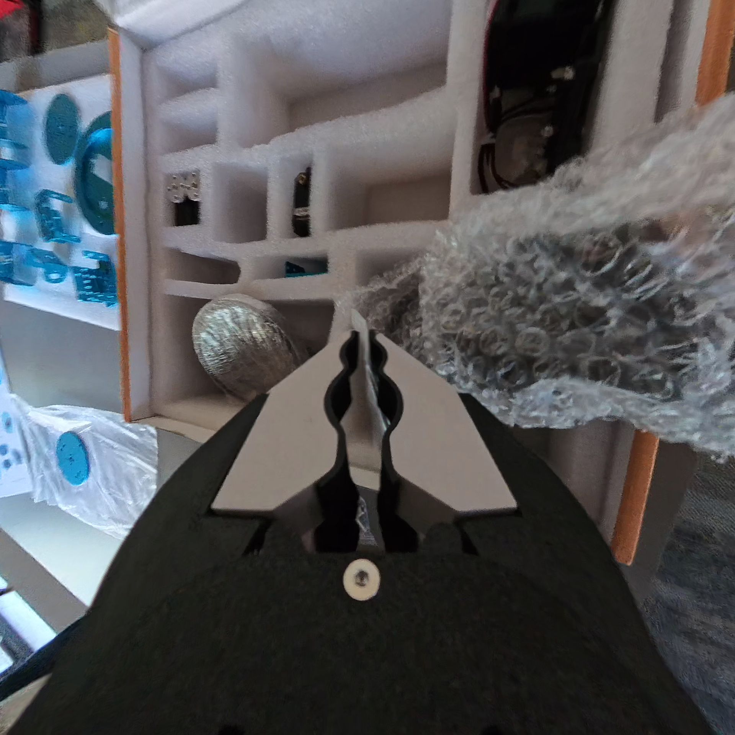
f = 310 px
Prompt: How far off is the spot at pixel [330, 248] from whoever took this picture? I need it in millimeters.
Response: 186

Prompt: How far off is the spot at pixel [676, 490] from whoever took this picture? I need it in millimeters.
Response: 184

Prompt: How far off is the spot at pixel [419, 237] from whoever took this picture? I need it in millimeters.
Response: 165

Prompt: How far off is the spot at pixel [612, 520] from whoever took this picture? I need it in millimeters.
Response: 131

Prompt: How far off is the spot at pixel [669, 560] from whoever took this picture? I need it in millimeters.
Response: 792

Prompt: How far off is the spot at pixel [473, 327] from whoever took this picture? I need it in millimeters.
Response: 104

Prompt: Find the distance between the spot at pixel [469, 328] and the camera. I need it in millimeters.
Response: 105

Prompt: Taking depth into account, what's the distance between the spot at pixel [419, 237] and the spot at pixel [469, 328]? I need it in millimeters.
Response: 83

